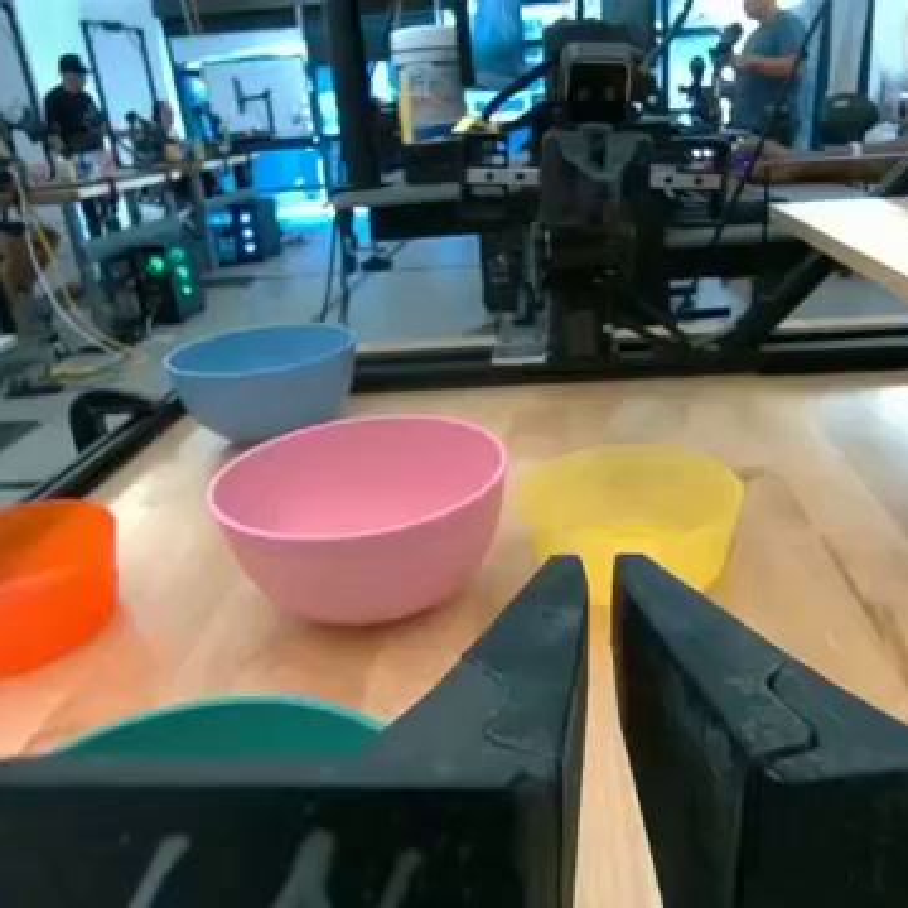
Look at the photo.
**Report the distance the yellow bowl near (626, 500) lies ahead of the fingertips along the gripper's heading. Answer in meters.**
0.349

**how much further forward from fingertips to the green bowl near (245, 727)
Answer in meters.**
0.110

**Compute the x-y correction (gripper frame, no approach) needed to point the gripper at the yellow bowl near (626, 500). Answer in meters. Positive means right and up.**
[0.046, -0.129]

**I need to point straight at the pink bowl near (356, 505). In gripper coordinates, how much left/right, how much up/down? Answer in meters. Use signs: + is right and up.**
[-0.110, -0.128]

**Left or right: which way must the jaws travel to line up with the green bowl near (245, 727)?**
left

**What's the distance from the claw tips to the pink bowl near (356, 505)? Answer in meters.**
0.378

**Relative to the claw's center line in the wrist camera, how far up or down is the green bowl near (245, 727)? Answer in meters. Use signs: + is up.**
-0.106

